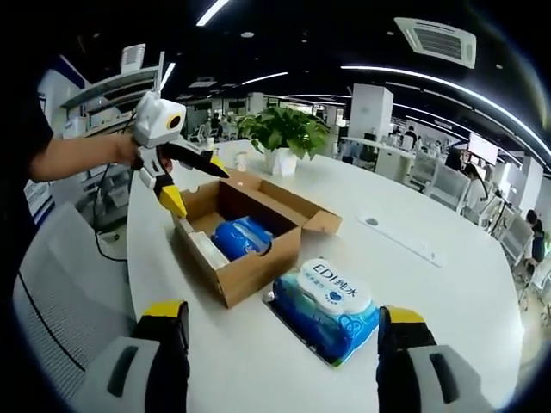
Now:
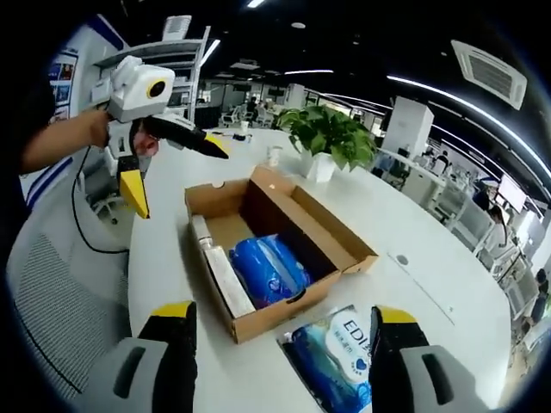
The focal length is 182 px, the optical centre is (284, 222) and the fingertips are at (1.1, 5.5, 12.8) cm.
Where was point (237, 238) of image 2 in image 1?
[215, 225]
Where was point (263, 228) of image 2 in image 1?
[238, 217]
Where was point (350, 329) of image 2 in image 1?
[320, 271]
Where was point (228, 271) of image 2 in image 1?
[210, 245]
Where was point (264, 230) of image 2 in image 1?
[237, 216]
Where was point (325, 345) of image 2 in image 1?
[298, 284]
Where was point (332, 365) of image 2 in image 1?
[309, 301]
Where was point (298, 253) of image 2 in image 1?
[266, 225]
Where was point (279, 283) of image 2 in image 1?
[252, 247]
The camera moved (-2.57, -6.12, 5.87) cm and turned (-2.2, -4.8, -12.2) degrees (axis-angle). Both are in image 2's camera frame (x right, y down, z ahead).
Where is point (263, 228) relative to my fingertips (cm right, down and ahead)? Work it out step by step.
Same point in image 1: (238, 217)
Lens distortion: small
With the camera's turn undone = (238, 217) rotated by (2.2, 4.8, 12.2) degrees = (256, 202)
Parallax in y = 202 - 228 = -26 px
Pixels from centre = 202 - 222 = -20 px
Depth = (focal length * move down - pixels from centre * move ahead) / parallax = (182 * (-6.12) - (-20) * 5.87) / (-26) = (-1113.84 - (-117.4)) / (-26) = -996.44 / (-26) = 38.3 cm
Right of the camera = (x - centre x) * depth / focal length = (263 - 284) * 38.3 / 182 = -4.4 cm
Down from the camera = (y - centre y) * depth / focal length = (228 - 222) * 38.3 / 182 = 1.3 cm
From the fingertips = (right, down, depth) - fingertips = (-4.4, 1.3, 38.3) - (1.1, 5.5, 12.8) = (-5.5, -4.2, 25.5) cm
Would closing now pinch that exact spot? no
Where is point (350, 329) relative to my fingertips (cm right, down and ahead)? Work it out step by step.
Same point in image 1: (320, 271)
Lens distortion: too large to triangulate
Estimated depth ≈ 18.3 cm
Right of the camera ≈ 8.1 cm
Down from the camera ≈ 13.1 cm
From the fingertips = (right, down, depth) - fingertips = (8.1, 13.1, 18.3) - (1.1, 5.5, 12.8) = (7.0, 7.6, 5.5) cm
Would closing now pinch that exact spot? no
